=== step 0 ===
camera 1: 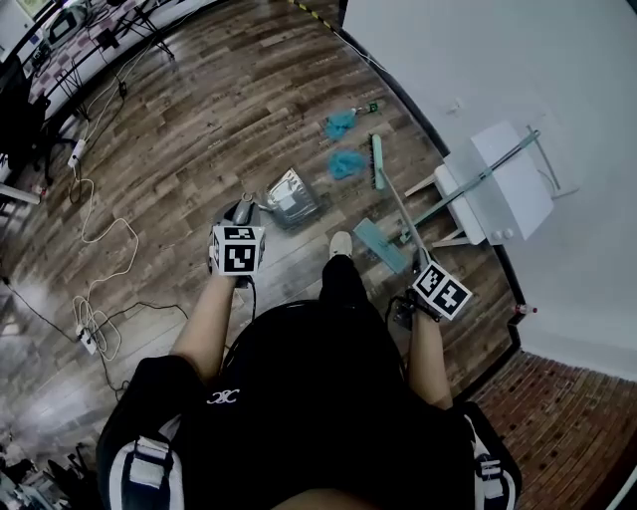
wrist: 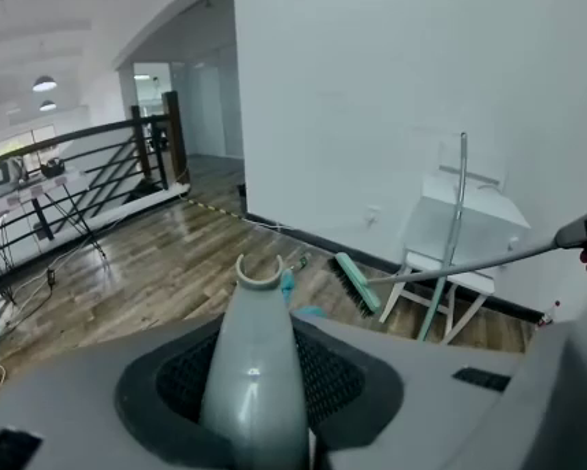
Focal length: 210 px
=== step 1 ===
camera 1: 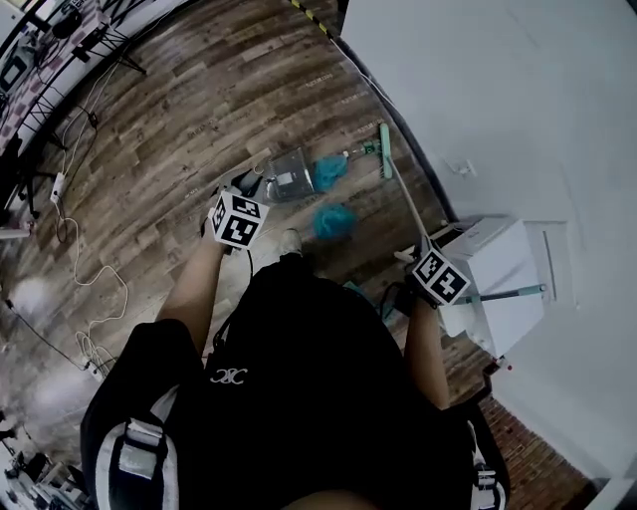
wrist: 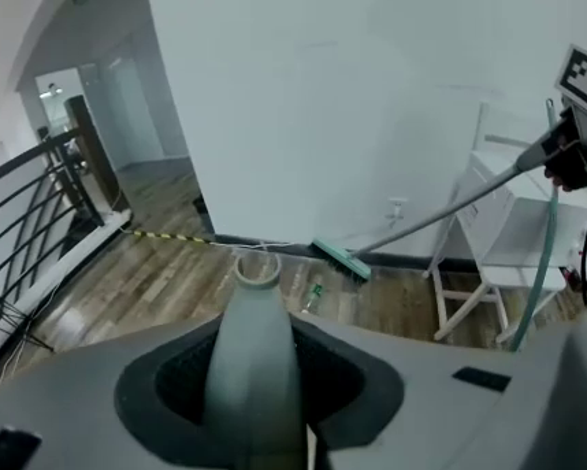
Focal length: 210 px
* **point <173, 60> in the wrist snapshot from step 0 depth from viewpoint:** 3.12 meters
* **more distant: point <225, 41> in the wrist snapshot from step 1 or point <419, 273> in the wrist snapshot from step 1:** point <419, 273> in the wrist snapshot from step 1
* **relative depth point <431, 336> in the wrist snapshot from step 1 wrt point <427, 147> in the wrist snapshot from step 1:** 0.11 meters
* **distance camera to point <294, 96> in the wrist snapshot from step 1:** 0.69 meters
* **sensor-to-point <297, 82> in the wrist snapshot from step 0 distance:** 1.05 meters
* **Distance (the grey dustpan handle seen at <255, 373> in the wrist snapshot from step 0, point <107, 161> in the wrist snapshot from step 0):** 2.89 meters
